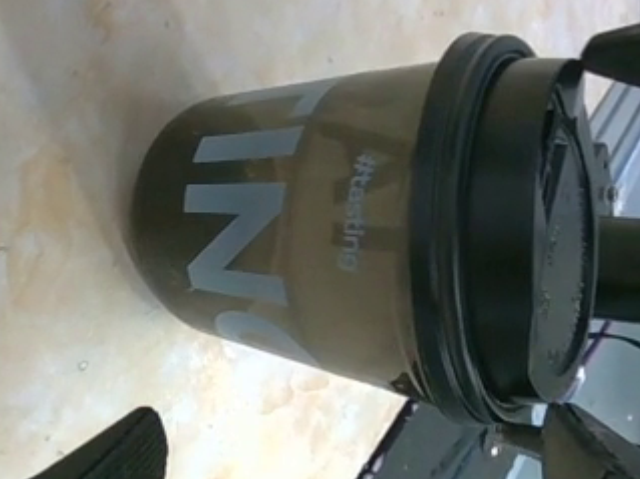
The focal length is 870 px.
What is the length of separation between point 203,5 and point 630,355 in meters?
0.572

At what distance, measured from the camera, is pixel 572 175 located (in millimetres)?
186

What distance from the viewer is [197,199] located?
0.211 m

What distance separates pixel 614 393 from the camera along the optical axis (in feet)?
2.242

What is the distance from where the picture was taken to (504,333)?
0.169 metres

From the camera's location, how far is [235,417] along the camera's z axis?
278 millimetres

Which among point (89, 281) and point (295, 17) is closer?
point (89, 281)

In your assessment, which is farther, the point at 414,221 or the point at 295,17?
the point at 295,17

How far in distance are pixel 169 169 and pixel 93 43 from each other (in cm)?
3.5

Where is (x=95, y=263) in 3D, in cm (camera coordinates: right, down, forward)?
(-5.7, 0.6, 22.4)

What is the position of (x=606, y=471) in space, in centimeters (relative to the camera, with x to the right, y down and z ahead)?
(3.7, 3.0, 10.7)

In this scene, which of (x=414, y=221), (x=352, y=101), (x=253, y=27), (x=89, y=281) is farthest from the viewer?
(x=253, y=27)

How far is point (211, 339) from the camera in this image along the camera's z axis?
265 mm

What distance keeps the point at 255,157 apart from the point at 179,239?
0.031 m

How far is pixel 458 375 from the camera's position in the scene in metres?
0.173

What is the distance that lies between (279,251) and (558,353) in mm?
65

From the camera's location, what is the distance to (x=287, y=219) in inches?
7.50

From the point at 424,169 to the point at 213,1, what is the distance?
0.116 m

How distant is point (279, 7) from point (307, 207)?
4.57 inches

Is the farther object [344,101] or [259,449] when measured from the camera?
[259,449]

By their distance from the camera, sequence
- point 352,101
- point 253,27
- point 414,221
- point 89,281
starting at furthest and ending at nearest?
point 253,27
point 89,281
point 352,101
point 414,221

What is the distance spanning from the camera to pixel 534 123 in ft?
0.540

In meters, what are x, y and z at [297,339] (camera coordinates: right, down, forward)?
(-0.005, 0.023, 0.199)
